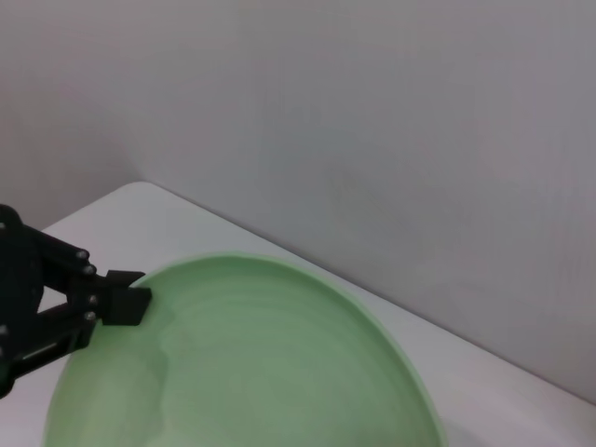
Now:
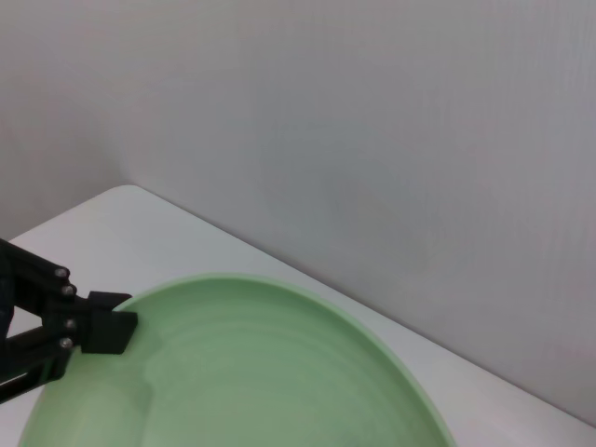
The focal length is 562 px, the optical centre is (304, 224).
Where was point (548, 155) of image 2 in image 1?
[531, 140]
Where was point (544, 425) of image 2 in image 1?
[540, 398]
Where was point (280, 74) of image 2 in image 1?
[280, 70]
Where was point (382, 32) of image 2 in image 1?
[373, 28]
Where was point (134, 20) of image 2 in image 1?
[140, 23]
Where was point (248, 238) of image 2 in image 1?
[255, 229]
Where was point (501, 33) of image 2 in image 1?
[482, 27]
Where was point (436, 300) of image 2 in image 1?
[435, 282]
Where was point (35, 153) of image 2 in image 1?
[49, 152]
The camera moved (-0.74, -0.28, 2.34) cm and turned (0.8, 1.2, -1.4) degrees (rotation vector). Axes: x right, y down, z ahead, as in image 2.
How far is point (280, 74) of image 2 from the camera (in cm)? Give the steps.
Same point in image 1: (280, 70)
Lens distortion: small
Corrected for the turn = (280, 70) rotated by (-0.8, -1.2, 1.4) degrees = (272, 78)
Shift in x = 272 - 280 = -8 px, too small to triangulate
Depth ≈ 42.8 cm
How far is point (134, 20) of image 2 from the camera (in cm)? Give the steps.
Same point in image 1: (140, 23)
Lens distortion: small
Corrected for the turn = (140, 23) rotated by (-0.8, -1.2, 1.4) degrees = (133, 26)
Shift in y = 26 - 20 = 6 px, too small to triangulate
Depth ≈ 49.8 cm
